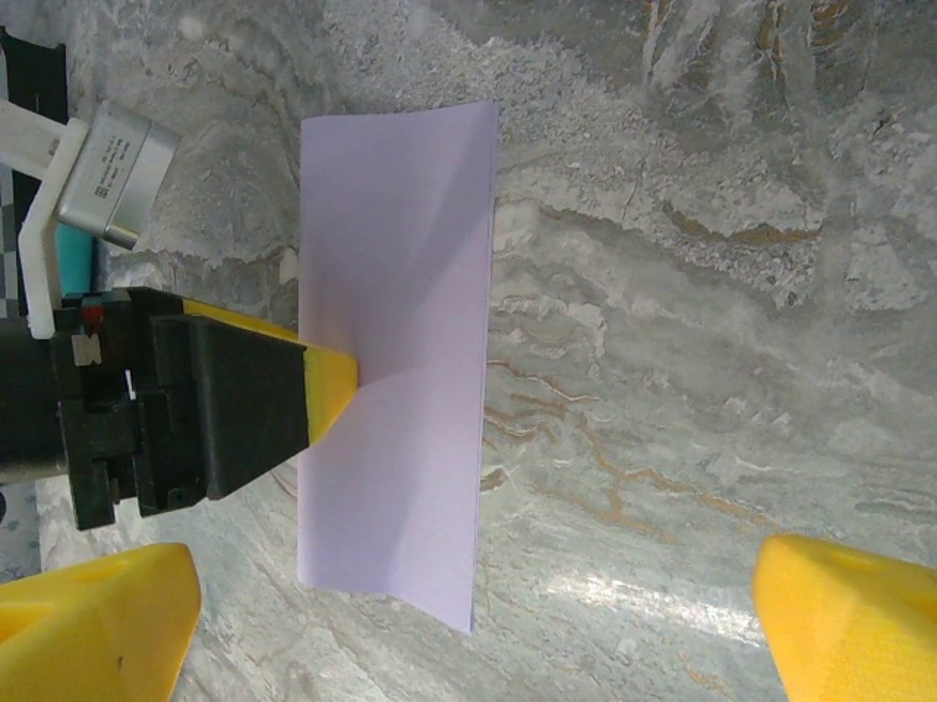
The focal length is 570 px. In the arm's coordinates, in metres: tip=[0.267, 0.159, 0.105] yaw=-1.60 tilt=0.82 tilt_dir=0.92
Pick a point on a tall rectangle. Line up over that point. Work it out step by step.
Tall rectangle: at (396, 366)
Going straight down, the gripper lands at: (686, 473)
Error right in the picture ≈ -0.119 m
Error up in the picture ≈ 0.031 m
Picture right, in the arm's axes = (cos(yaw), sin(yaw)) = (cos(-1.60), sin(-1.60)) = (-0.029, -1.000)
Picture up, in the arm's axes = (-sin(yaw), cos(yaw)) = (1.000, -0.029)
Move = error right * picture right + error up * picture up = -0.119 * (-0.029, -1.000) + 0.031 * (1.000, -0.029) = (0.034, 0.118) m
New position = tip + move = (0.267, 0.159) + (0.034, 0.118) = (0.301, 0.277) m
Distance to move = sqrt(0.034^2 + 0.118^2) = 0.123 m
Lined up before moving (within 0.02 m)? 0.123 >= 0.02, so no
